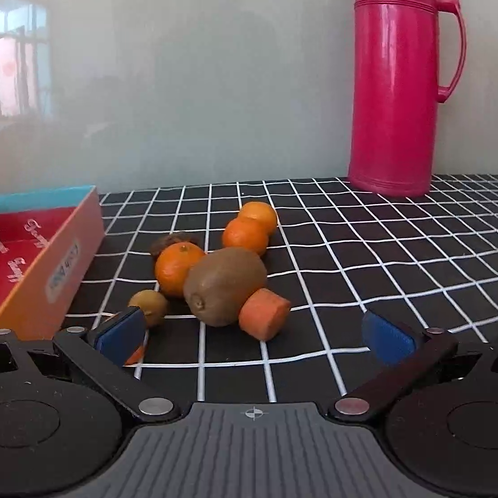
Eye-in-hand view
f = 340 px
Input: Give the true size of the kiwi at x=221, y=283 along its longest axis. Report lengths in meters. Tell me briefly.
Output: 0.058 meters.
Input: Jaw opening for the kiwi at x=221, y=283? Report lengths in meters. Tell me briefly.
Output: 0.039 meters or so.
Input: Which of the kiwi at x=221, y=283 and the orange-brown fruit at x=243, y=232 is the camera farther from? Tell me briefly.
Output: The orange-brown fruit is deeper.
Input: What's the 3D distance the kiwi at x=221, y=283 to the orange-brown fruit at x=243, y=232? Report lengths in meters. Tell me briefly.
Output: Close to 0.090 meters.
